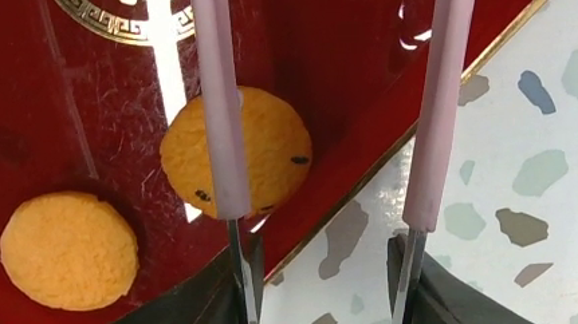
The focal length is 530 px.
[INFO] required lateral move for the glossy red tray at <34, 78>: left
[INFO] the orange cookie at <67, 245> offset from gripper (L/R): 0.079 m left
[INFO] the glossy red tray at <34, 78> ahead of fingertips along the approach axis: 0.034 m
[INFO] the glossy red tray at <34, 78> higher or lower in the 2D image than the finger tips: higher
